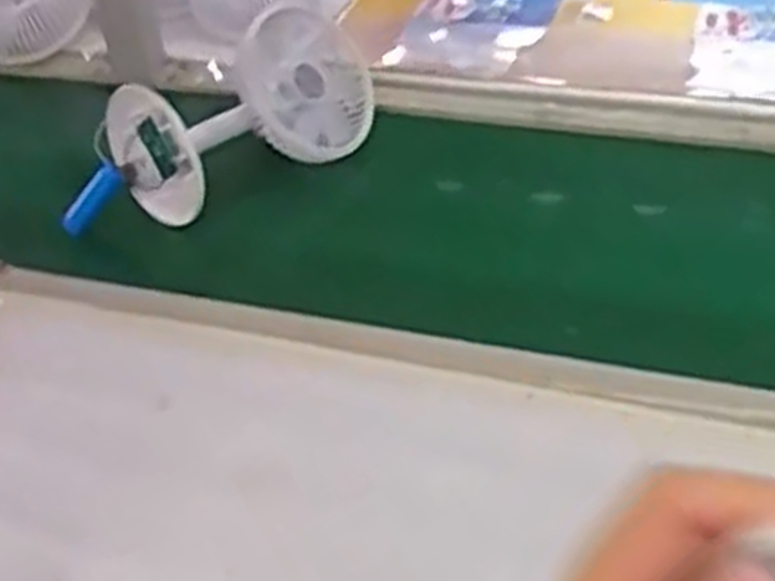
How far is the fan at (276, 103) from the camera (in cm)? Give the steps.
Edges: (62, 215), (372, 82)
Physical span ≈ 27.9 cm
Span in the image = √((372 - 62)² + (215 - 82)²) = 337 px
Focal length ≈ 1090 px
Distance = focal length × physical span / span in the image = 1090 × 27.9 / 337 = 90.2 cm
